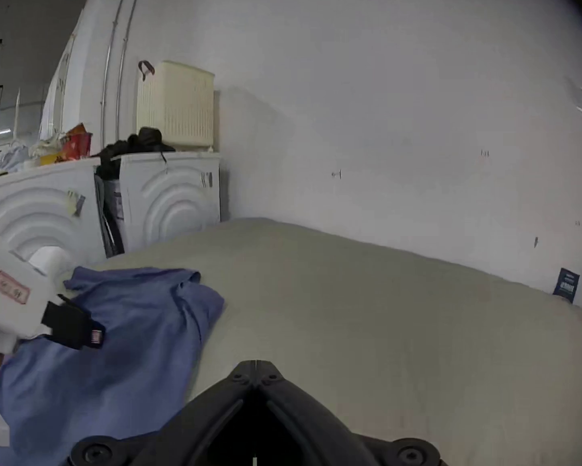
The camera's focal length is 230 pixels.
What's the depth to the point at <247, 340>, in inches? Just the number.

12.6

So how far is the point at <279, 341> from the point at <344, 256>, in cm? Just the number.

46.3

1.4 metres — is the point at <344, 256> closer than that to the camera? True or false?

True

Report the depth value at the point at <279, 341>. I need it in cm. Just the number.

32.5

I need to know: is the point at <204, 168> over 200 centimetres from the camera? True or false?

False

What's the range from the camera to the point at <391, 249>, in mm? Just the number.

886

